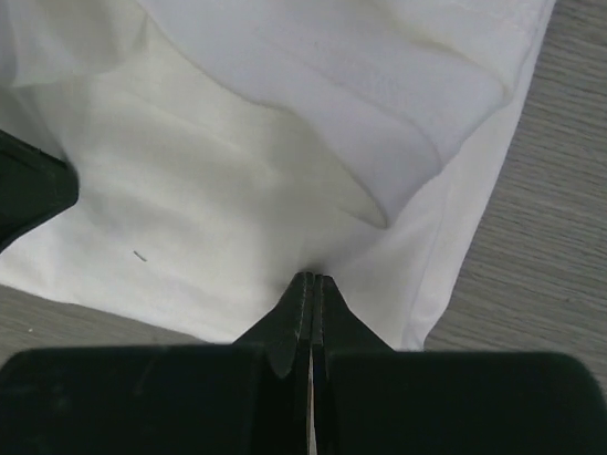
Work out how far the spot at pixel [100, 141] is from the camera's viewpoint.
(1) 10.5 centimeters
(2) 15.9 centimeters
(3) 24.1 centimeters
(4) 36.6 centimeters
(2)
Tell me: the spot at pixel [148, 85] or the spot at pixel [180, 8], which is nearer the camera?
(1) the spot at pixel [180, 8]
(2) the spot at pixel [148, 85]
(1)
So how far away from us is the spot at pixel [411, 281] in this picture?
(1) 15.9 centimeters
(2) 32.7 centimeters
(1)
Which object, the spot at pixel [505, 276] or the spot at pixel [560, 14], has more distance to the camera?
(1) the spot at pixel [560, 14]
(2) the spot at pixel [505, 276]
(2)
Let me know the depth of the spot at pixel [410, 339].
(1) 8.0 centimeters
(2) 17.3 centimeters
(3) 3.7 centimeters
(2)
